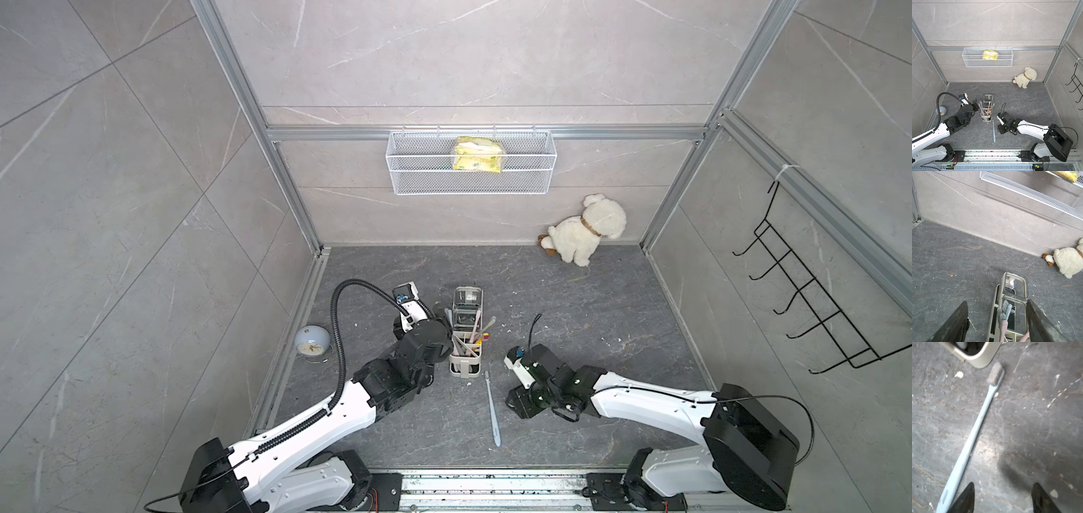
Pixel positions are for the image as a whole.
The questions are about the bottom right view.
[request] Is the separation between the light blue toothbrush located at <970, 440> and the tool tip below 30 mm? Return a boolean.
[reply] false
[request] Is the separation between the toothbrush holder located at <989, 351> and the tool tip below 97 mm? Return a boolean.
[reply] false
